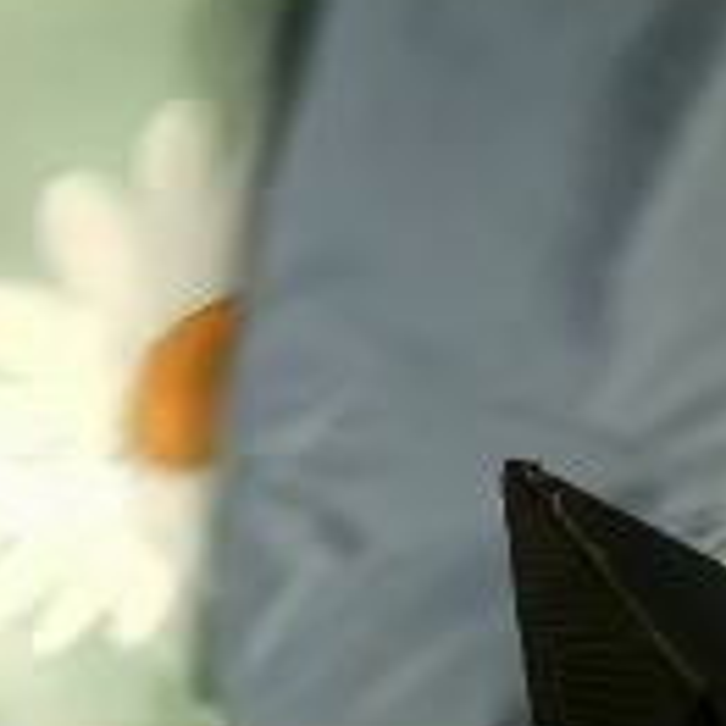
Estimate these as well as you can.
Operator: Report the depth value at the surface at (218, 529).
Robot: 262 mm.
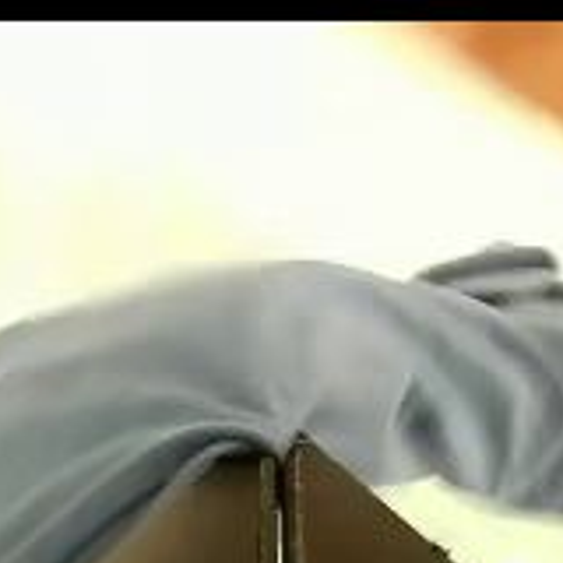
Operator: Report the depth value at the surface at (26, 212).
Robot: 477 mm.
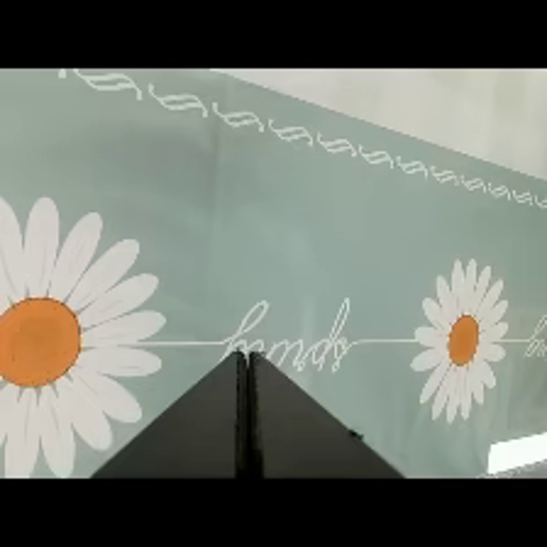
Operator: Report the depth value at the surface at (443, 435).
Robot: 427 mm.
